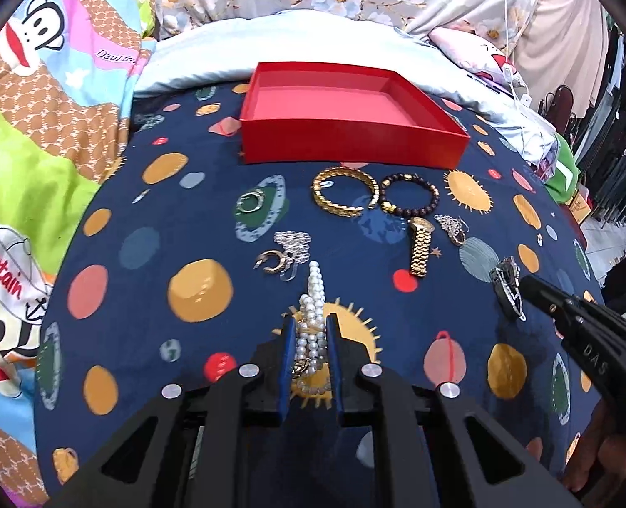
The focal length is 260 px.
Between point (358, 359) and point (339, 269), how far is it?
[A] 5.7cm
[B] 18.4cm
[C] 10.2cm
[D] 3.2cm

C

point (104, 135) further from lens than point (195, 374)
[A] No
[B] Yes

B

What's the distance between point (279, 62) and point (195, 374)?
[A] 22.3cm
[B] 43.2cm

B

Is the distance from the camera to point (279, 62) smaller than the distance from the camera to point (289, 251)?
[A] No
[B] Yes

A

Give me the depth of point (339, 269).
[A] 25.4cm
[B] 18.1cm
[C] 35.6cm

B

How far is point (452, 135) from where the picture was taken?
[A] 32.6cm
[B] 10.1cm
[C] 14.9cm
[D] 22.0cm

D

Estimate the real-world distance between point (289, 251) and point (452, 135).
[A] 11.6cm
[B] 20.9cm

B

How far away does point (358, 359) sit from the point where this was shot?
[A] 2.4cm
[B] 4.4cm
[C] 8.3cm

C

